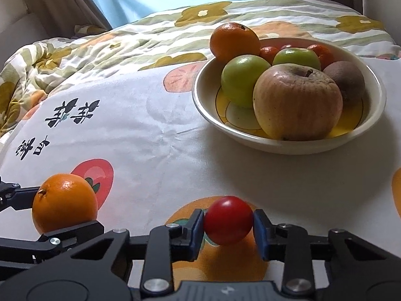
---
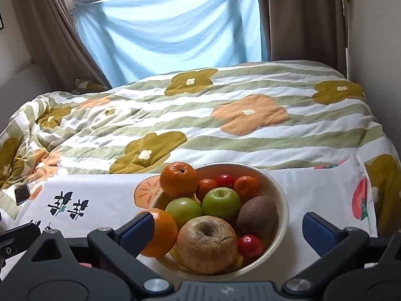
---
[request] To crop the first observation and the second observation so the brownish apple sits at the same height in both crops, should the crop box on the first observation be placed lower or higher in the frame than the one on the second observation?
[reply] higher
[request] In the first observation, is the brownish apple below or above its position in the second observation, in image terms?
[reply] above
